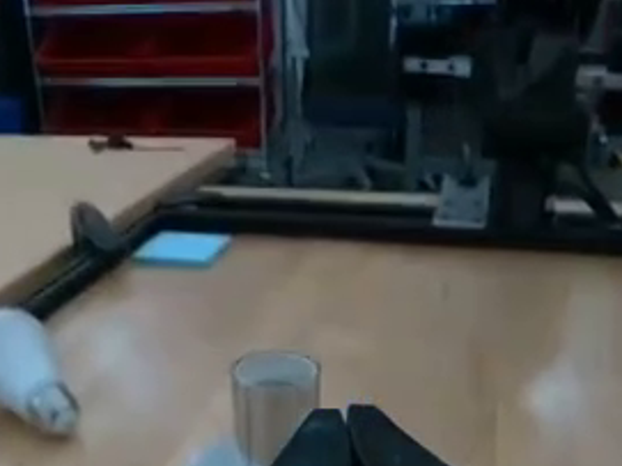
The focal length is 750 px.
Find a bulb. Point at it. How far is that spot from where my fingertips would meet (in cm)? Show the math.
Where the fingertips would meet: at (348, 443), depth ~ 11.0 cm
Bulb: at (5, 363), depth ~ 42.5 cm
Ahead = object depth - fingertip depth = 42.5 - 11.0 = 31.5 cm
Right of the fingertips ~ -16.7 cm
Down from the fingertips ~ 1.0 cm
Distance = sqrt(ahead**2 + right**2 + down**2) = sqrt(31.5**2 + (-16.7)**2 + 1.0**2) = 35.7 cm
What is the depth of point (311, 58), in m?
3.428
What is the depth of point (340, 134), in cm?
355.9
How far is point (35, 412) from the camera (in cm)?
41.0
